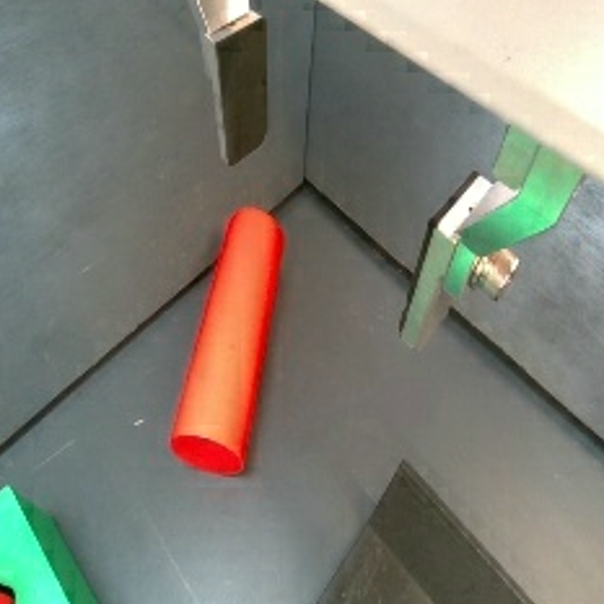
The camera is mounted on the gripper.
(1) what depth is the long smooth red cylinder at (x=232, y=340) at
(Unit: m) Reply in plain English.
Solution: Looking through the camera, the long smooth red cylinder at (x=232, y=340) is about 0.277 m away.
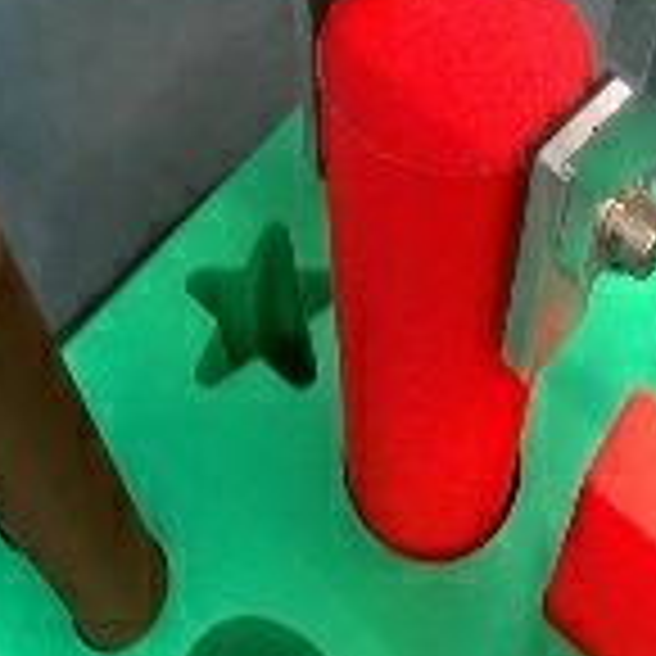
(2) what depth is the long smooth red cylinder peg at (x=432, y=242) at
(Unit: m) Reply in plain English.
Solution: Looking through the camera, the long smooth red cylinder peg at (x=432, y=242) is about 0.125 m away.
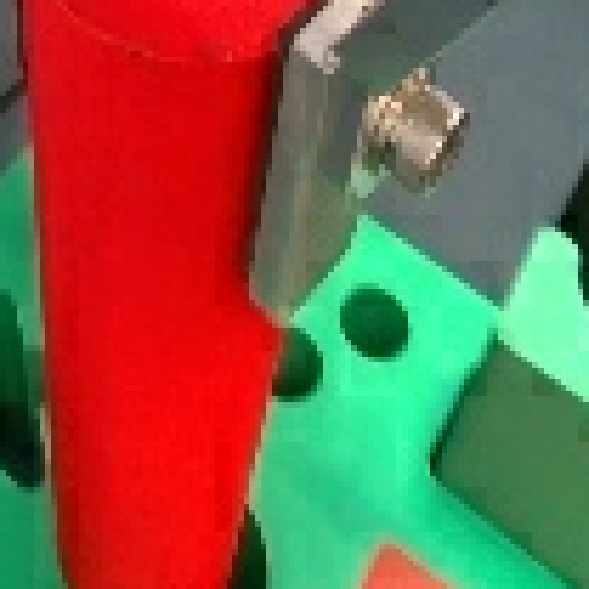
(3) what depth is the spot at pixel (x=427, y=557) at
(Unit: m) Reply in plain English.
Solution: Looking through the camera, the spot at pixel (x=427, y=557) is about 0.256 m away.
